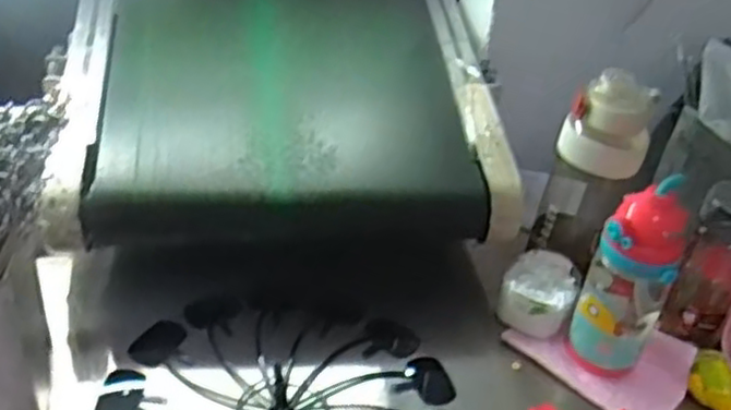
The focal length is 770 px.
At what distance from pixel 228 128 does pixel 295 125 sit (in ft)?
0.23

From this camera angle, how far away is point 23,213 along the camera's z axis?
1.531 ft

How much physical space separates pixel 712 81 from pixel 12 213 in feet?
2.31

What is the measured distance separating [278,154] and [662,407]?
0.46 meters

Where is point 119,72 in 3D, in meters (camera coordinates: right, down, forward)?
(-0.275, -0.148, 0.857)

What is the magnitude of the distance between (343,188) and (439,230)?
114mm

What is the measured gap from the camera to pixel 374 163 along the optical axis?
81.2 centimetres

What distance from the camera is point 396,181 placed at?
2.630ft

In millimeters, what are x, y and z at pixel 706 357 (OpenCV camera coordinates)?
(339, 151, 762)

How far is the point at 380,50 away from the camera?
0.94m

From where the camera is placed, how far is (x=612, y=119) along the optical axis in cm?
74.8

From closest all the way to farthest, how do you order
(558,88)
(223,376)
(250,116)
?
(223,376)
(250,116)
(558,88)

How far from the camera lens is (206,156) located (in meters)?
0.79

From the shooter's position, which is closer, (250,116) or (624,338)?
(624,338)

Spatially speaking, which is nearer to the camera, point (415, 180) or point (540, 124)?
point (415, 180)

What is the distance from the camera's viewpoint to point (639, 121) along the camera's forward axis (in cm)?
75.4

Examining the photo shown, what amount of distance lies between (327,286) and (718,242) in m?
0.39

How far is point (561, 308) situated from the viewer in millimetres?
797

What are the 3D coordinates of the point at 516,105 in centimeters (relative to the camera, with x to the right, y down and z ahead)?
(20.0, -13.2, 101.4)

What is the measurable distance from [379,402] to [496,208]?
23.5cm

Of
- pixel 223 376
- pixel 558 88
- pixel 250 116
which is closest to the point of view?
pixel 223 376

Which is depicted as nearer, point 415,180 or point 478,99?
point 415,180

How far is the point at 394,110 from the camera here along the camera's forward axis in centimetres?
87.2
